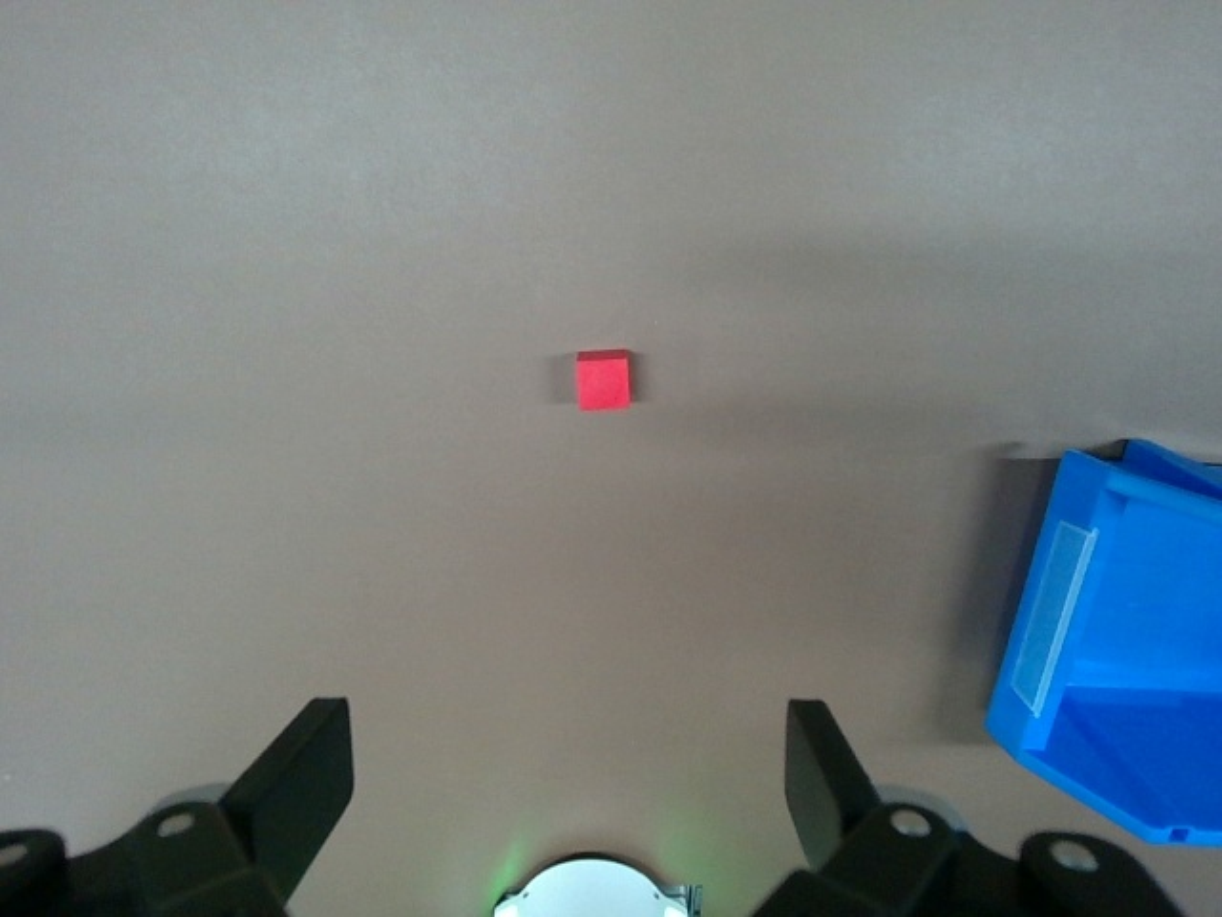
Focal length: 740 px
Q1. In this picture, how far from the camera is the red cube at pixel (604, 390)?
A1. I'd estimate 51 cm.

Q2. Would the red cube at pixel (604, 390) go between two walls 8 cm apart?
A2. yes

